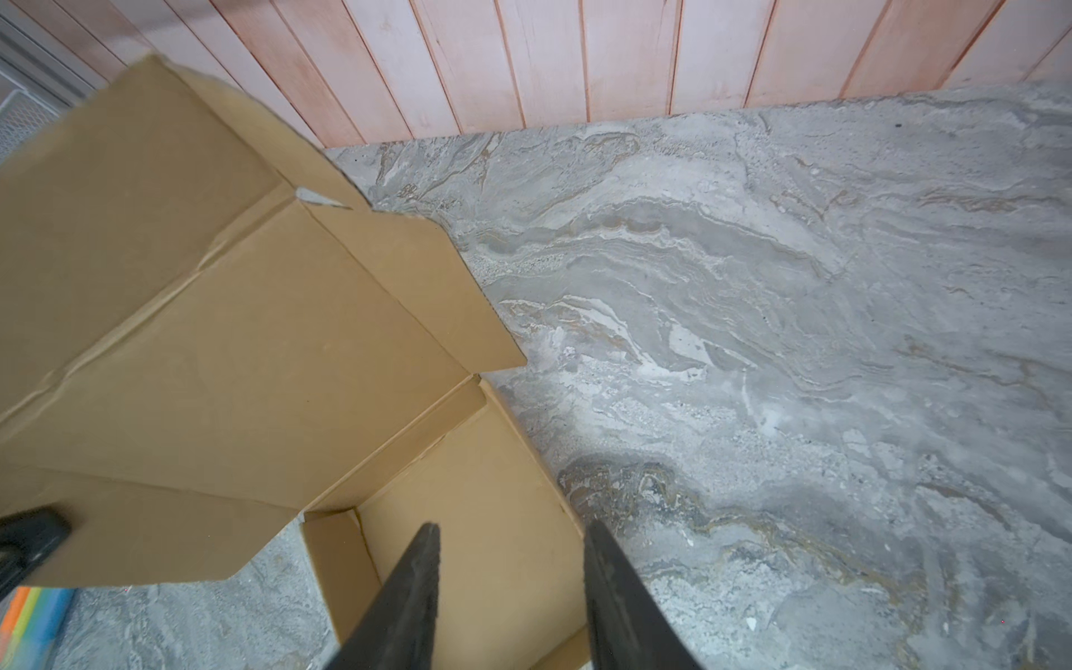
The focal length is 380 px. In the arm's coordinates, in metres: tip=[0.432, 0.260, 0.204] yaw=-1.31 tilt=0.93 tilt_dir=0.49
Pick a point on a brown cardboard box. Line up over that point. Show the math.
Brown cardboard box: pixel (247, 343)
Where the gripper would land: (585, 521)
Error right in the image ≈ -0.110 m
Error up in the image ≈ 0.065 m
Image right, in the arm's axes = (cos(yaw), sin(yaw)) = (cos(-1.31), sin(-1.31)) = (0.258, -0.966)
Image up, in the arm's axes = (-sin(yaw), cos(yaw)) = (0.966, 0.258)
Move = error right × image right + error up × image up = -0.110 × (0.258, -0.966) + 0.065 × (0.966, 0.258) = (0.034, 0.123) m
Target = tip + move = (0.432, 0.260) + (0.034, 0.123) = (0.466, 0.383) m
Length of the move = √(0.034² + 0.123²) = 0.128 m
Already lined up (within 0.02 m)? 0.128 ≥ 0.02, so no
